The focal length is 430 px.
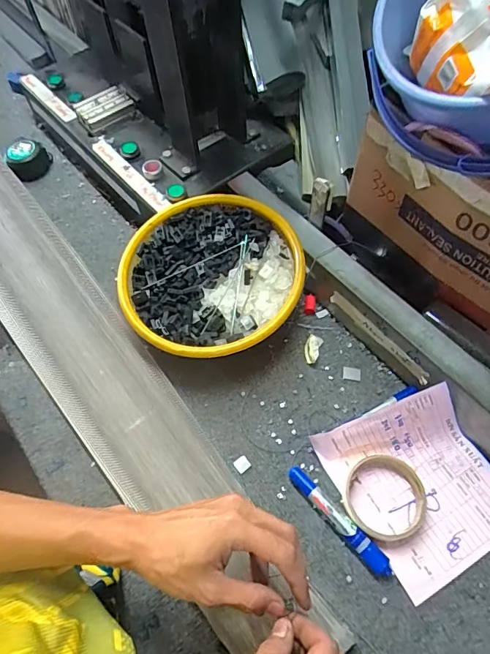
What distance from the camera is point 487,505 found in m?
0.468

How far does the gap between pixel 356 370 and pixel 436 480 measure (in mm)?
155

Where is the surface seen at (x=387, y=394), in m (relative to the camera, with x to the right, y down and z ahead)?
(0.179, 0.085, 0.539)

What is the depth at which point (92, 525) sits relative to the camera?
0.341 meters

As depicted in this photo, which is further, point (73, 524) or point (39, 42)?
point (39, 42)

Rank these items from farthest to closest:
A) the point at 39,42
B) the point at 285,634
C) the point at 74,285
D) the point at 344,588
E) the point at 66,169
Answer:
the point at 39,42, the point at 66,169, the point at 74,285, the point at 344,588, the point at 285,634

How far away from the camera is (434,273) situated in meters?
0.532

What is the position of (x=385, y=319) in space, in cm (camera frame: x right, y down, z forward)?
(16.5, -0.9, 50.6)

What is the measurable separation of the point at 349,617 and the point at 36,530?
30.9 centimetres

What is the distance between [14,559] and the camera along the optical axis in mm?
326

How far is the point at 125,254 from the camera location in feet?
1.887

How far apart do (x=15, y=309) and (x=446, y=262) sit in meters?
0.566

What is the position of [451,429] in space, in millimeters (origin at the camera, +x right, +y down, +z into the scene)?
(242, 120, 504)

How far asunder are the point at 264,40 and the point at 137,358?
0.538 m

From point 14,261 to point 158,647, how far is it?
20.42 inches

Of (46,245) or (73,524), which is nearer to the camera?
(73,524)

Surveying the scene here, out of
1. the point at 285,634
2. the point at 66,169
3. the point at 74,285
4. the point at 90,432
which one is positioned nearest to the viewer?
the point at 285,634

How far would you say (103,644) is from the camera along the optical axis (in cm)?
34.3

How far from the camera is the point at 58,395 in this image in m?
0.536

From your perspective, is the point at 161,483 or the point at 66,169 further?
the point at 66,169

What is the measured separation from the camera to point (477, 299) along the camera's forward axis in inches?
19.77

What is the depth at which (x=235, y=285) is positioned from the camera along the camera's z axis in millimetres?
545

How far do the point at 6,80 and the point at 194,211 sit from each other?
0.554 m
